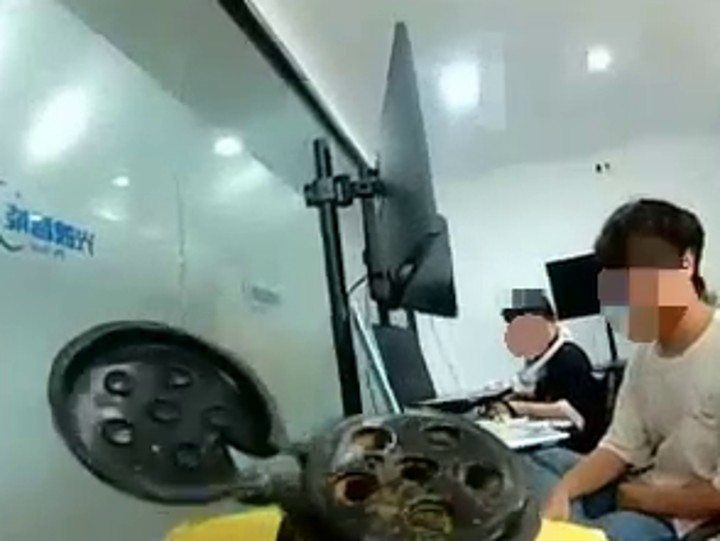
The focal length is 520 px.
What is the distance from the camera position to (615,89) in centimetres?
244.3

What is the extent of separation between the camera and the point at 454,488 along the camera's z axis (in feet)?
0.257

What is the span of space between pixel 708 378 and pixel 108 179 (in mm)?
1166

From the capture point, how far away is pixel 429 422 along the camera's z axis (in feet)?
0.303

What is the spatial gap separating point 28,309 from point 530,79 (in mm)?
2405

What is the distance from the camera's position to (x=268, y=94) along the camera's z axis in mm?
1828

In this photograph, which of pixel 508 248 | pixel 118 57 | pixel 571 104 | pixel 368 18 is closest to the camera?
pixel 118 57

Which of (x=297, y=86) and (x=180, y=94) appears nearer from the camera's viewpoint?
(x=180, y=94)

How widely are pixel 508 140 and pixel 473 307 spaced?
3.695ft

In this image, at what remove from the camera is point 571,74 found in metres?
2.317

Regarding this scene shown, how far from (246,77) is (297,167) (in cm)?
48.3

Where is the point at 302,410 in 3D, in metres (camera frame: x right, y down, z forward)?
(-0.191, 0.455, 1.647)

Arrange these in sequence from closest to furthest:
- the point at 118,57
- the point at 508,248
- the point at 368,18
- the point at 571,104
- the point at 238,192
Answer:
the point at 118,57 → the point at 238,192 → the point at 368,18 → the point at 571,104 → the point at 508,248

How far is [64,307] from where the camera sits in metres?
0.740

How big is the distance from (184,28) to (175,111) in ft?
0.986

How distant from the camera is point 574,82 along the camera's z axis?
7.858 feet

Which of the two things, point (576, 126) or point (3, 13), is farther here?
point (576, 126)

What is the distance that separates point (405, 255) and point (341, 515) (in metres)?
0.742

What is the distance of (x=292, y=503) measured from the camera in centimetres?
7.5

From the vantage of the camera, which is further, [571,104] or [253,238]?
[571,104]

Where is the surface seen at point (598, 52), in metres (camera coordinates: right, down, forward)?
(1.127, -1.058, 2.133)

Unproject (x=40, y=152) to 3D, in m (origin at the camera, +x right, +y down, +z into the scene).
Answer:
(-0.528, -0.199, 0.722)

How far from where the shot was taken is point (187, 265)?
1.141m
